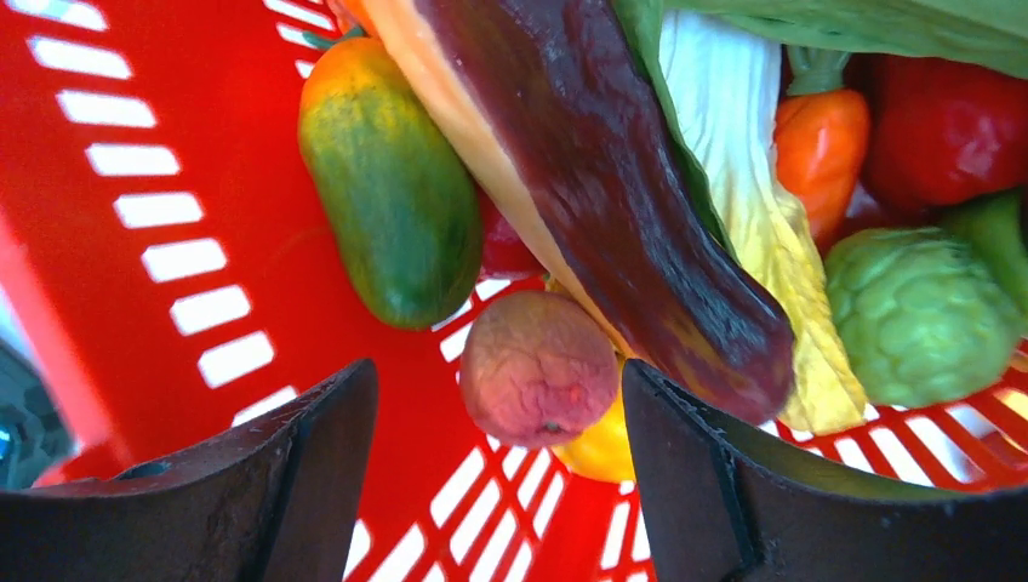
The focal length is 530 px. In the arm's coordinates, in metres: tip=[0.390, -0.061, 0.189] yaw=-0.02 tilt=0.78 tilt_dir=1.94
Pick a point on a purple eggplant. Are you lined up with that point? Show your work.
Purple eggplant: pixel (606, 182)
Where the gripper would land, going straight down: (549, 329)
Offset right in the image ≈ 0.026 m
Offset up in the image ≈ 0.052 m
Image right, in the arm's axes = (cos(yaw), sin(yaw)) = (cos(-0.02), sin(-0.02)) = (1.000, -0.020)
Image up, in the arm's axes = (-sin(yaw), cos(yaw)) = (0.020, 1.000)
Move = offset right * image right + offset up * image up = 0.026 * (1.000, -0.020) + 0.052 * (0.020, 1.000) = (0.027, 0.051) m
Target = tip + move = (0.390, -0.061) + (0.027, 0.051) = (0.417, -0.010) m
Length of the move = sqrt(0.027^2 + 0.051^2) = 0.058 m
Lined up (within 0.02 m)? 0.058 >= 0.02, so no
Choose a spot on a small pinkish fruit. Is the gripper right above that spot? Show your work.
Small pinkish fruit: pixel (538, 367)
Where the gripper would land, going straight down: (549, 329)
Offset right in the image ≈ -0.002 m
Offset up in the image ≈ -0.012 m
Image right, in the arm's axes = (cos(yaw), sin(yaw)) = (cos(-0.02), sin(-0.02)) = (1.000, -0.020)
Image up, in the arm's axes = (-sin(yaw), cos(yaw)) = (0.020, 1.000)
Move = offset right * image right + offset up * image up = -0.002 * (1.000, -0.020) + (-0.012) * (0.020, 1.000) = (-0.002, -0.012) m
Target = tip + move = (0.390, -0.061) + (-0.002, -0.012) = (0.388, -0.073) m
Length of the move = sqrt((-0.002)^2 + (-0.012)^2) = 0.012 m
Lined up (within 0.02 m)? 0.012 < 0.02, so yes
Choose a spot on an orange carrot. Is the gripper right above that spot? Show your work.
Orange carrot: pixel (822, 140)
Where the gripper would land, going straight down: (549, 329)
Offset right in the image ≈ 0.099 m
Offset up in the image ≈ 0.076 m
Image right, in the arm's axes = (cos(yaw), sin(yaw)) = (cos(-0.02), sin(-0.02)) = (1.000, -0.020)
Image up, in the arm's axes = (-sin(yaw), cos(yaw)) = (0.020, 1.000)
Move = offset right * image right + offset up * image up = 0.099 * (1.000, -0.020) + 0.076 * (0.020, 1.000) = (0.101, 0.074) m
Target = tip + move = (0.390, -0.061) + (0.101, 0.074) = (0.491, 0.013) m
Length of the move = sqrt(0.101^2 + 0.074^2) = 0.125 m
Lined up (within 0.02 m)? 0.125 >= 0.02, so no
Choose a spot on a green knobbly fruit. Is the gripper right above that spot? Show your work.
Green knobbly fruit: pixel (923, 315)
Where the gripper would land, going straight down: (549, 329)
Offset right in the image ≈ 0.129 m
Offset up in the image ≈ 0.009 m
Image right, in the arm's axes = (cos(yaw), sin(yaw)) = (cos(-0.02), sin(-0.02)) = (1.000, -0.020)
Image up, in the arm's axes = (-sin(yaw), cos(yaw)) = (0.020, 1.000)
Move = offset right * image right + offset up * image up = 0.129 * (1.000, -0.020) + 0.009 * (0.020, 1.000) = (0.129, 0.006) m
Target = tip + move = (0.390, -0.061) + (0.129, 0.006) = (0.519, -0.055) m
Length of the move = sqrt(0.129^2 + 0.006^2) = 0.129 m
Lined up (within 0.02 m)? 0.129 >= 0.02, so no
